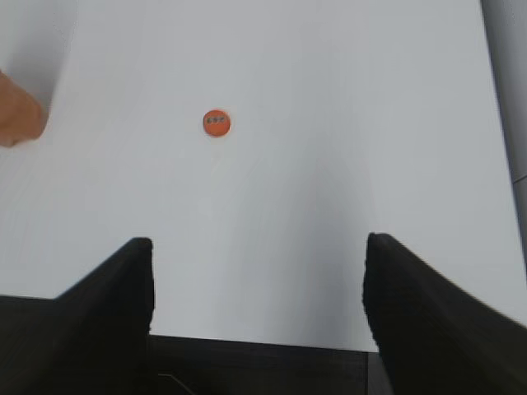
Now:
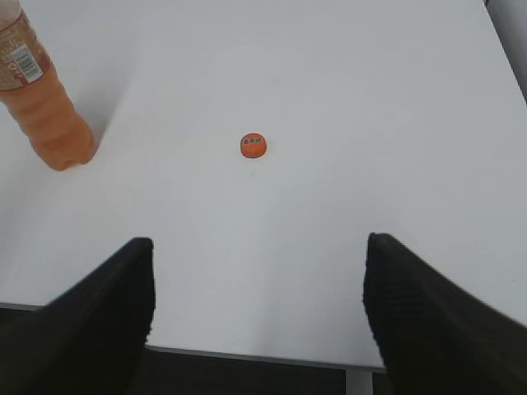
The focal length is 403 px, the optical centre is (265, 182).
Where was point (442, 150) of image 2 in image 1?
[406, 133]
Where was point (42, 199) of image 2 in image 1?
out of view
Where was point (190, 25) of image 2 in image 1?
out of view
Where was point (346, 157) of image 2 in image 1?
[311, 139]
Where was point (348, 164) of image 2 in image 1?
[313, 147]
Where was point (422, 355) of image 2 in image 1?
on the gripper
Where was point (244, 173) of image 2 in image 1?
[208, 155]
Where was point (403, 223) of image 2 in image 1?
[360, 214]
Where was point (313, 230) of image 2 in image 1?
[275, 221]
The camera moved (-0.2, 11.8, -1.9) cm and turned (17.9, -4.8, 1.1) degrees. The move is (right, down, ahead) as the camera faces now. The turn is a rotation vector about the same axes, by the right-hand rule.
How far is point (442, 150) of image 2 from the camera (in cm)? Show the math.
Same point in image 1: (406, 133)
Lens distortion: small
Corrected for the turn = (406, 133) rotated by (-17.9, 4.8, -1.1) degrees = (447, 257)
Parallax in y = 257 - 150 = 107 px
Pixels from centre = 257 - 182 = 75 px
Depth = (focal length * move down - pixels from centre * move ahead) / parallax = (403 * 11.8 - 75 * (-1.9)) / 107 = (4755.4 - (-142.5)) / 107 = 4897.9 / 107 = 45.8 cm
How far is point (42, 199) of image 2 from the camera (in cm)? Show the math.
Same point in image 1: out of view, so can't triangulate
Estimated depth ≈ 43.3 cm
